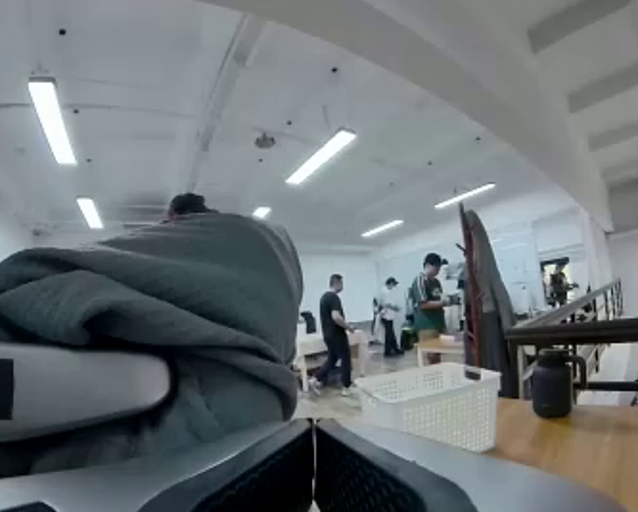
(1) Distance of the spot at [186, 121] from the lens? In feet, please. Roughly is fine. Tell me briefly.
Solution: Looks like 10 feet.
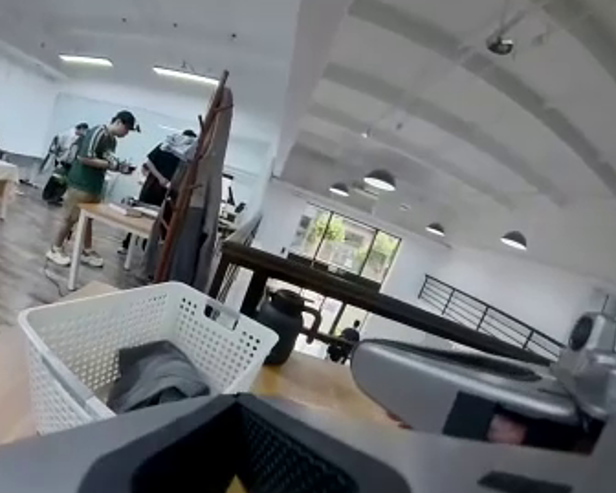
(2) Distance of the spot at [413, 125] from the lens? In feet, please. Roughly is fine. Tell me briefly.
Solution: Looks like 16 feet.
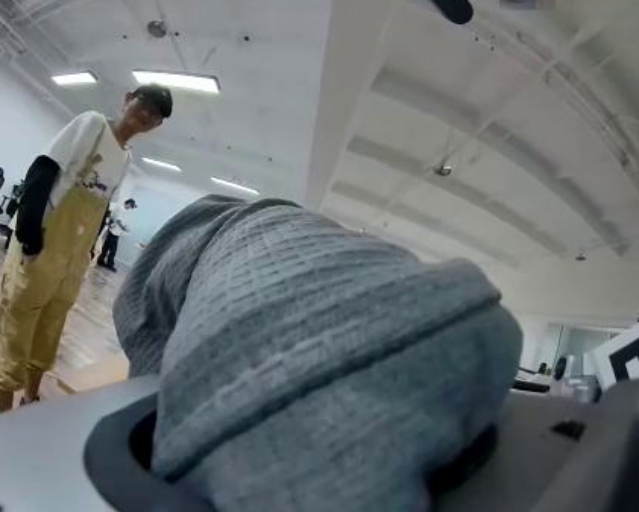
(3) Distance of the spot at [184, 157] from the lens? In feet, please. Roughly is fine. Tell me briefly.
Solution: Looks like 16 feet.
